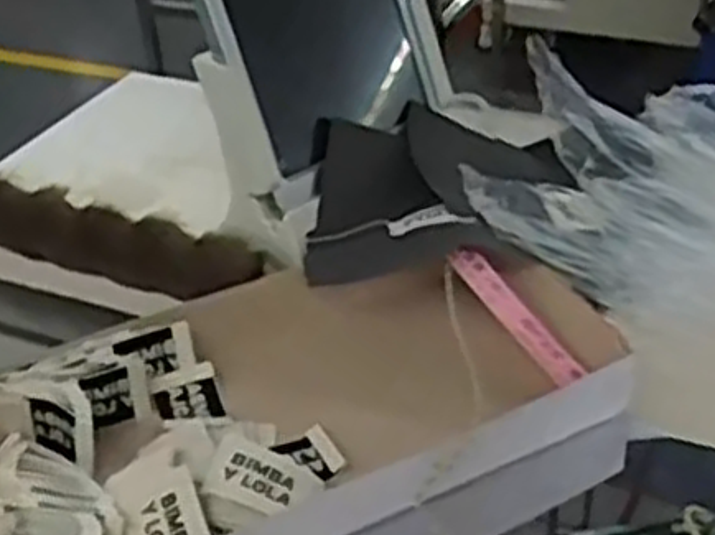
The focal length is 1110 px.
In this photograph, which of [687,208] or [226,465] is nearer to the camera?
[226,465]

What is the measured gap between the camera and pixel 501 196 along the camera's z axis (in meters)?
0.643

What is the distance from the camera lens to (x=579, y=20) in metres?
2.730

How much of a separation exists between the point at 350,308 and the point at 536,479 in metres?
0.133

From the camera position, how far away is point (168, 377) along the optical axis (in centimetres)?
58.4

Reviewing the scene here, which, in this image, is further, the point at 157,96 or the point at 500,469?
the point at 157,96

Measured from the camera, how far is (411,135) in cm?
70.0

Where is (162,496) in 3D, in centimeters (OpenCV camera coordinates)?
(-8.5, 10.0, 49.2)

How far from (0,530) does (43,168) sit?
0.612m

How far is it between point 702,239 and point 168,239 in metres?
0.314

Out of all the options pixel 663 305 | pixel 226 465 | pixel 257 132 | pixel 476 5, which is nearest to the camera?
pixel 226 465

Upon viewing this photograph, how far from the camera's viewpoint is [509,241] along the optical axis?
2.012ft

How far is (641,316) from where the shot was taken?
58.4 centimetres

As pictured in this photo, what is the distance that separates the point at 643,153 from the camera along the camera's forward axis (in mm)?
642

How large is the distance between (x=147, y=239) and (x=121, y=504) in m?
0.227

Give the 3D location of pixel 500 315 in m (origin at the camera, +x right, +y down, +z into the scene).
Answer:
(0.077, 0.026, 0.599)

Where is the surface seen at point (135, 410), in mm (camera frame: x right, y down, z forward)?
(-111, 72, 567)

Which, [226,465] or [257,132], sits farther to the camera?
[257,132]

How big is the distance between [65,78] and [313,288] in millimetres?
2371

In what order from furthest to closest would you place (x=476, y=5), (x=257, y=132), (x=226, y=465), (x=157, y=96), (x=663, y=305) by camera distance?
(x=476, y=5) > (x=157, y=96) > (x=257, y=132) > (x=663, y=305) > (x=226, y=465)

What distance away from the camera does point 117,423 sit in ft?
1.866

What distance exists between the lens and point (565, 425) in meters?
0.538

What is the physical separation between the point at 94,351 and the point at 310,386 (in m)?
0.110
